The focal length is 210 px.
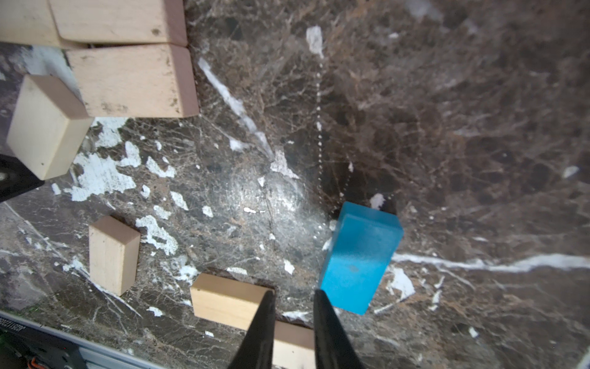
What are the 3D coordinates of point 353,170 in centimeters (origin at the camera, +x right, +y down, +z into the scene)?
(3.2, -0.7, 10.9)

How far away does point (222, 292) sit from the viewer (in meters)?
0.147

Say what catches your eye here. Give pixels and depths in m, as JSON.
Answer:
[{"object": "teal rectangular block", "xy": [360, 255], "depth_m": 0.110}]

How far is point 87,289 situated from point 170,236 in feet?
0.460

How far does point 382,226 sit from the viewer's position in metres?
0.102

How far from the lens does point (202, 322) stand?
0.188m

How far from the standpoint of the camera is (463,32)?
0.081 m

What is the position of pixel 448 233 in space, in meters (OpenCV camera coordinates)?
(0.084, 0.024, 0.111)

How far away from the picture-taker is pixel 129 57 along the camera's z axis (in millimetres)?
97

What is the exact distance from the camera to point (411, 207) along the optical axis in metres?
0.110

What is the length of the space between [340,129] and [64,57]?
0.164m

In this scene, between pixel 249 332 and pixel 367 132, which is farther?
pixel 367 132

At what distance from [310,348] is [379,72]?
6.58 inches

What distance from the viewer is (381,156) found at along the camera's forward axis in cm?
10.4

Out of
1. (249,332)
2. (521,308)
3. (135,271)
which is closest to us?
(249,332)

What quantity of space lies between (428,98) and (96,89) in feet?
0.532

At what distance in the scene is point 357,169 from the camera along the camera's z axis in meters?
0.108

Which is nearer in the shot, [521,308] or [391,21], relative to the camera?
[391,21]
